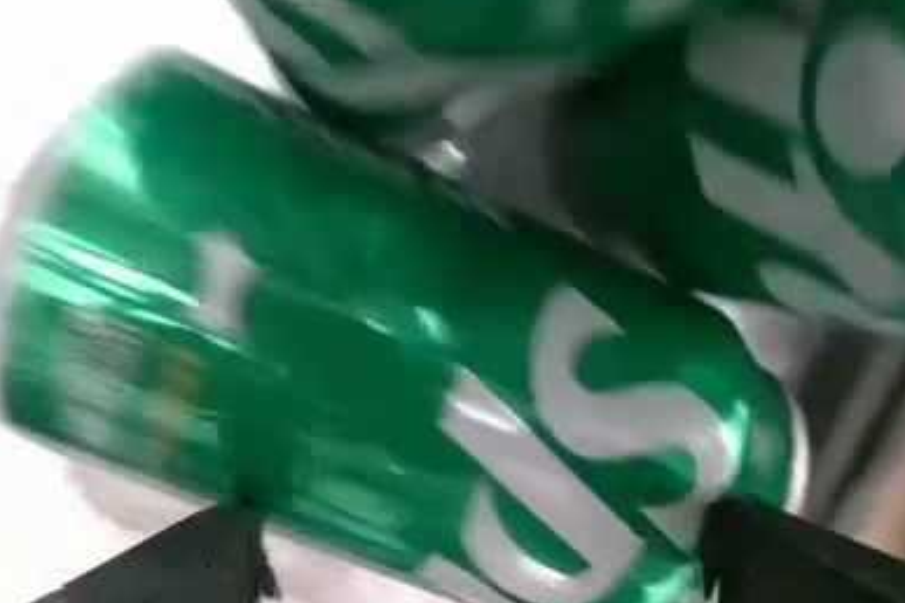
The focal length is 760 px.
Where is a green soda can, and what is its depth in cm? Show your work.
Location: (335, 347)
Edge pixels: (20, 203), (699, 526)
Span in the image = √((699 - 20)² + (526 - 203)²) = 752 px
Actual span ≈ 9.3 cm
Depth = focal length × actual span / span in the image = 760 × 9.3 / 752 = 9.4 cm
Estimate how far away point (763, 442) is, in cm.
10.2
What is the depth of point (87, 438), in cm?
9.8
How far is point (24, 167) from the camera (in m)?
0.153
